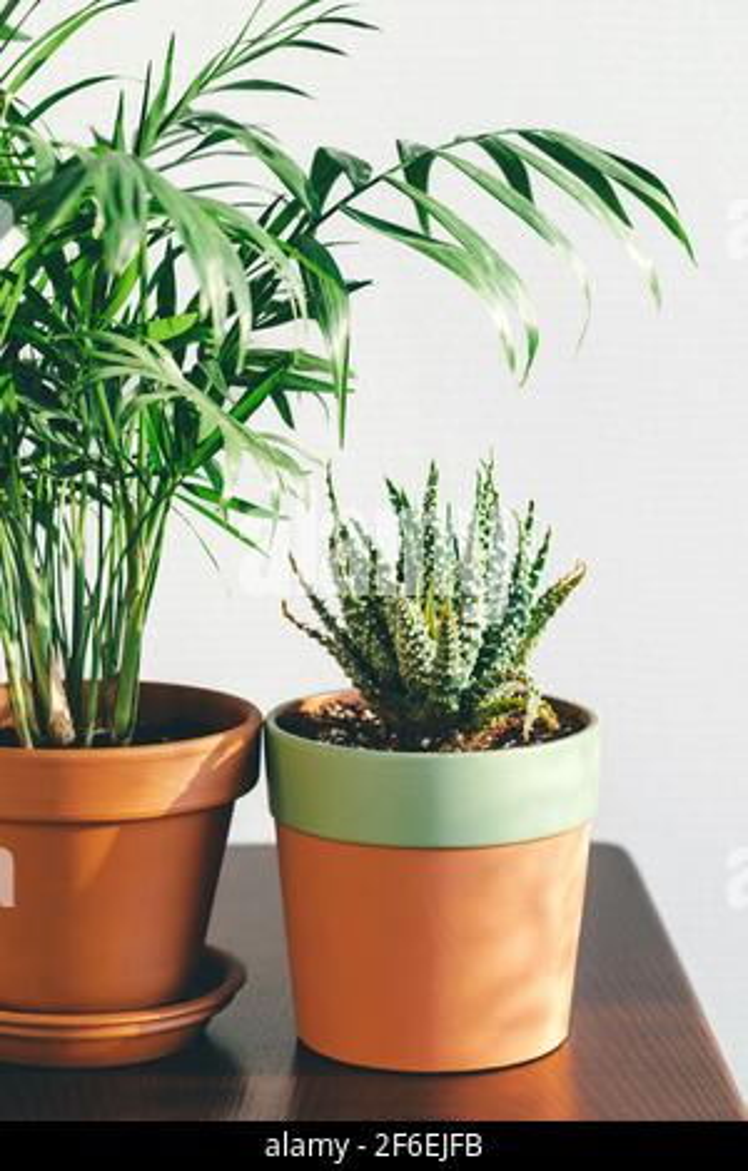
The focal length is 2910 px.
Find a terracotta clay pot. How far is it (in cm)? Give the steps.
Position in the image: (432, 898)
Edge pixels: (427, 1067), (437, 753)
Size in the image = sqrt((437 - 427)^2 + (1067 - 753)^2) = 314 px
True size ≈ 12.4 cm
Depth = focal length * true size / size in the image = 2910 * 12.4 / 314 = 114.9 cm
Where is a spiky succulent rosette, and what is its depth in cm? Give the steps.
Position in the image: (442, 616)
Edge pixels: (392, 484), (484, 741)
Size in the image = sqrt((484 - 392)^2 + (741 - 484)^2) = 273 px
True size ≈ 10.9 cm
Depth = focal length * true size / size in the image = 2910 * 10.9 / 273 = 116.2 cm
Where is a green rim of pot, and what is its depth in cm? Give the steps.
Position in the image: (432, 791)
Edge pixels: (270, 791), (597, 788)
Size in the image = sqrt((597 - 270)^2 + (791 - 788)^2) = 327 px
True size ≈ 12.7 cm
Depth = focal length * true size / size in the image = 2910 * 12.7 / 327 = 113.0 cm
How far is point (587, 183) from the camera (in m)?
1.127
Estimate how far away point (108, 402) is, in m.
1.137
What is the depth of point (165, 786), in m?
1.140
